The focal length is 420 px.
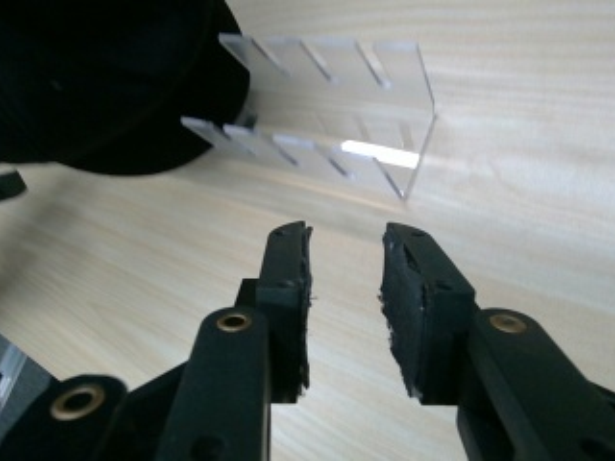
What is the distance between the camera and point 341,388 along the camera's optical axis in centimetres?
25.6

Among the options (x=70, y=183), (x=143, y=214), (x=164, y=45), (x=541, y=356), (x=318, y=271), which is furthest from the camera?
(x=70, y=183)

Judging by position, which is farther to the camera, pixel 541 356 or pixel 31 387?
pixel 31 387

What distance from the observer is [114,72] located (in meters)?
0.230

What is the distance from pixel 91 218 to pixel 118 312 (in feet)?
0.345

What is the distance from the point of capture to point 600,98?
23.7cm

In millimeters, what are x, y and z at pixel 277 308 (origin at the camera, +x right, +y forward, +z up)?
(-5, 77, -14)

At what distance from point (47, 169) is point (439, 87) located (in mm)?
407

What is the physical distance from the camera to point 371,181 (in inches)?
10.65

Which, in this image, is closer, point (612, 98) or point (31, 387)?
point (612, 98)

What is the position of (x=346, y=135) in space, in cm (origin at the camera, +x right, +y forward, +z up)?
(2.8, 30.0, 6.8)

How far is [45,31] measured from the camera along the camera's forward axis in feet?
0.687

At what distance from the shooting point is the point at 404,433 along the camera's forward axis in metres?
0.234

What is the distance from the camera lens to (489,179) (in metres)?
0.251

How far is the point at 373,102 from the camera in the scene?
0.972ft

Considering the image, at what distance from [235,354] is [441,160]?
0.233m

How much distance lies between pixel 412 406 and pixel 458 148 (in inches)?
6.24

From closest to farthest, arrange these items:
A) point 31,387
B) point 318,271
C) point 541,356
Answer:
point 541,356
point 318,271
point 31,387

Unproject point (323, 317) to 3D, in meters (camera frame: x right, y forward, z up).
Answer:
(0.011, 0.272, -0.057)

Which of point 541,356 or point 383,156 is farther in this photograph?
point 383,156

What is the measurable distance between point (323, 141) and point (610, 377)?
22.0 cm

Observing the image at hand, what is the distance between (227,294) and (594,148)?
25.1 cm

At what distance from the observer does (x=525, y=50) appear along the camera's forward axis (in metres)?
0.262
